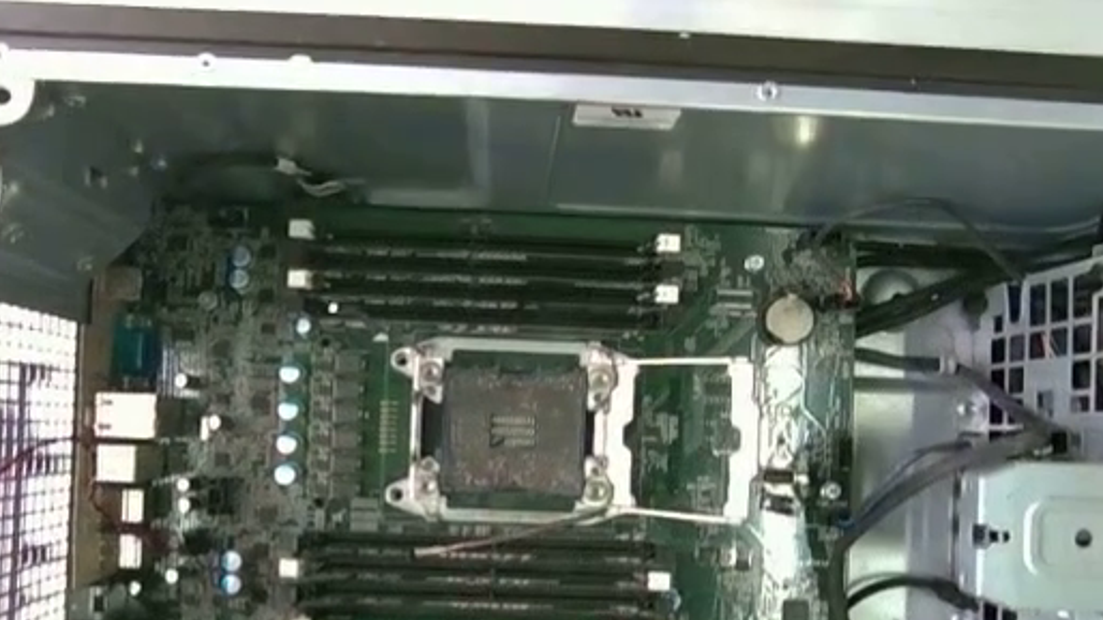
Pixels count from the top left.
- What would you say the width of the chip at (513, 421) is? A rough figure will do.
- about 6 centimetres
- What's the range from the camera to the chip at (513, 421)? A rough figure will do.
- about 35 centimetres
